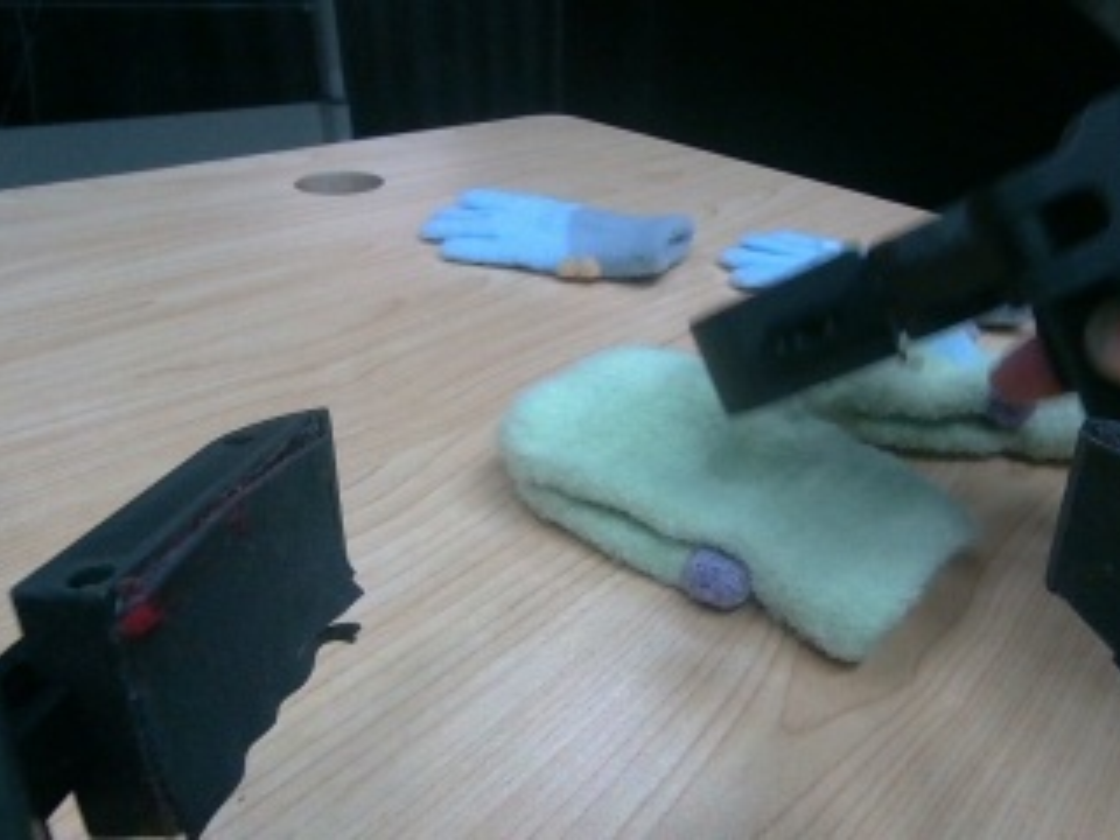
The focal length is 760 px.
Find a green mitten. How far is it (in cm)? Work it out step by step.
Position in the image: (754, 498)
Edge pixels: (526, 392), (923, 591)
Size in pixels = sqrt((923 - 526)^2 + (591 - 392)^2) = 444 px
Real size: about 11.0 cm
Distance = focal length * real size / size in pixels = 760 * 11.0 / 444 = 18.8 cm
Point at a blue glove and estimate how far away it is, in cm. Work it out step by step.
Position in the image: (540, 236)
Edge pixels: (433, 220), (683, 255)
Size in pixels = sqrt((683 - 433)^2 + (255 - 220)^2) = 252 px
Real size: about 12.6 cm
Distance = focal length * real size / size in pixels = 760 * 12.6 / 252 = 38.0 cm
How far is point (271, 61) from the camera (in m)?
1.58
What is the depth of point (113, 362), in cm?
25.7
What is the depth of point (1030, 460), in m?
0.24
